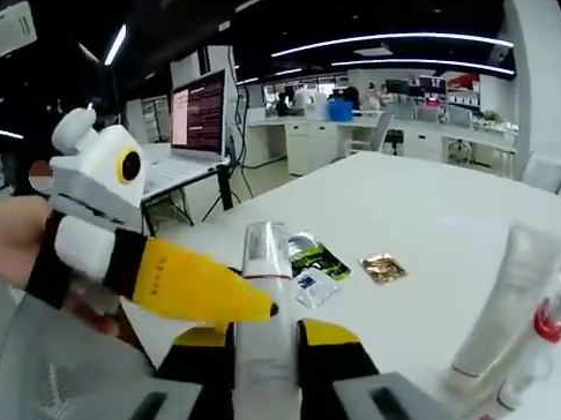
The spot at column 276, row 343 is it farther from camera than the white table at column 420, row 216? No
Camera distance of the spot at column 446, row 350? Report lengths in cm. 21 cm
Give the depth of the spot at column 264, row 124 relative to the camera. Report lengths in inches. 130 in
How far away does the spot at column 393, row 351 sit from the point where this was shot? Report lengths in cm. 23 cm
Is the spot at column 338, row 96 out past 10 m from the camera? No
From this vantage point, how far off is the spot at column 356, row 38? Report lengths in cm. 373 cm
